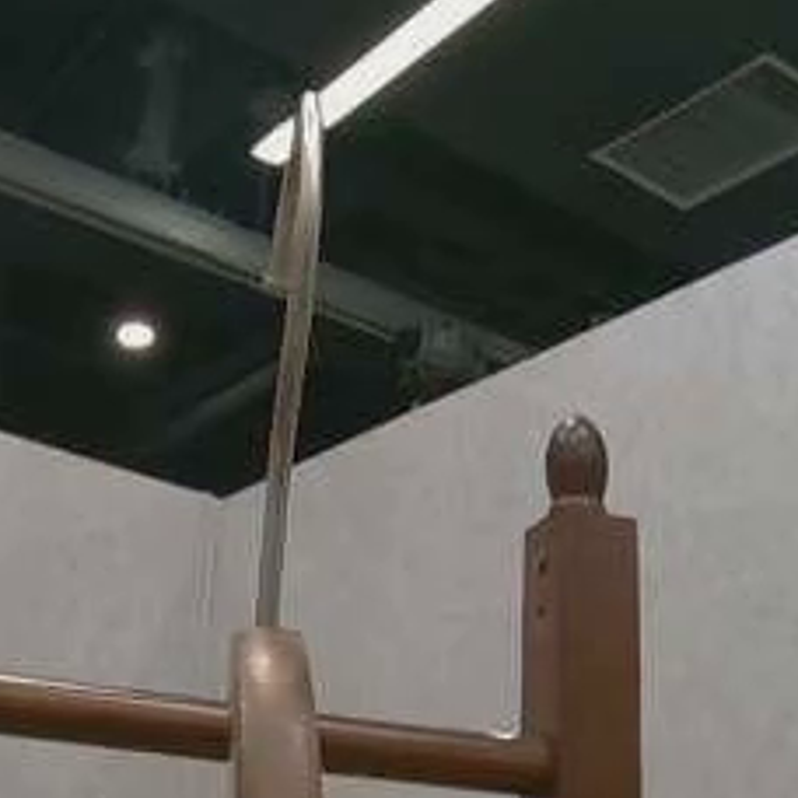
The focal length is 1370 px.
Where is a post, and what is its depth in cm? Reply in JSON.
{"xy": [579, 575], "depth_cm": 56.5}
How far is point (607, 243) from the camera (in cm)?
488.5
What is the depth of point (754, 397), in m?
1.568
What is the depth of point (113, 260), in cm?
561.1
